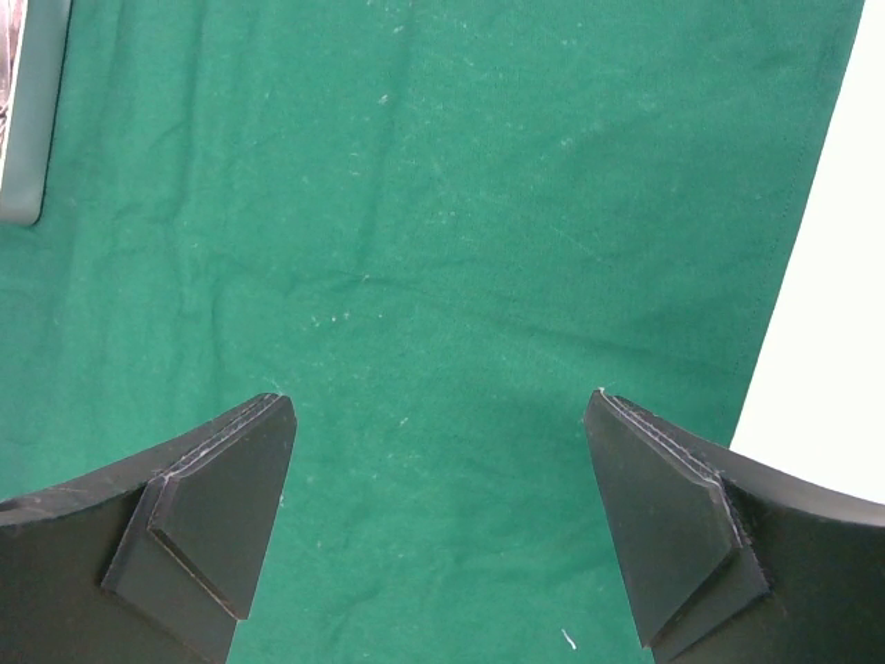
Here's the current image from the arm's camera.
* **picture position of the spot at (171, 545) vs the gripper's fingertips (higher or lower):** Lower.
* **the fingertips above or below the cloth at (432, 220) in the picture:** Below.
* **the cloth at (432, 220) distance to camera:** 29.4 cm.
